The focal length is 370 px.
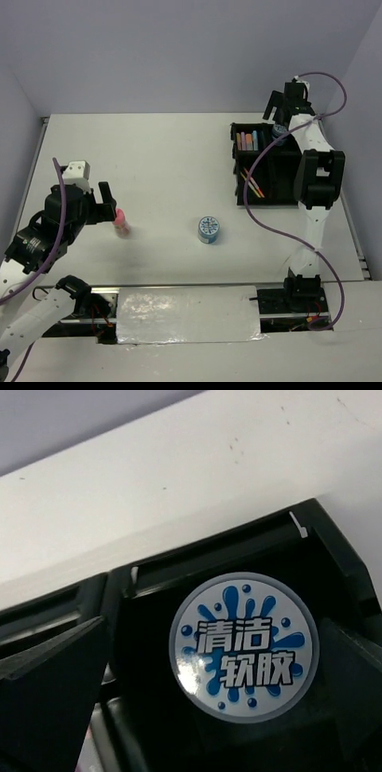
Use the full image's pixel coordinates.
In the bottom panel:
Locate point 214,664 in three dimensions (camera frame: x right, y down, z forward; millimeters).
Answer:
(10, 35, 153)

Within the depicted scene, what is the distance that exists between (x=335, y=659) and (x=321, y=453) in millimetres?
140

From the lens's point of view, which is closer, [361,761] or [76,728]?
[361,761]

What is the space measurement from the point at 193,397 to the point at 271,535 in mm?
110

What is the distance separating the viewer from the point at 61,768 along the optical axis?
11.3 centimetres

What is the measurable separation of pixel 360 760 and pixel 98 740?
10.6 centimetres

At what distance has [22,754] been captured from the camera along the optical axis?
9.2cm

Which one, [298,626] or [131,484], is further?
[131,484]

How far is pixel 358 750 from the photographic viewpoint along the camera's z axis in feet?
0.334

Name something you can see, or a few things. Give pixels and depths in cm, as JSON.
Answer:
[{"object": "tray", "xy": [210, 550], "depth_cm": 18.9}]

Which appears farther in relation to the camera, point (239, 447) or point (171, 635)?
point (239, 447)

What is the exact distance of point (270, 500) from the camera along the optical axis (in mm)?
219

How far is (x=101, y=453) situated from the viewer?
0.788 feet

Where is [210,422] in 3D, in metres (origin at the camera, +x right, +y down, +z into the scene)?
(0.013, -0.098, 0.226)

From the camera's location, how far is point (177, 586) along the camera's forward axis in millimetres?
185

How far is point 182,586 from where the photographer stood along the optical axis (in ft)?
0.607

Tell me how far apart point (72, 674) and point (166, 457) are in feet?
0.515

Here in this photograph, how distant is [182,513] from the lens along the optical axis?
0.755ft
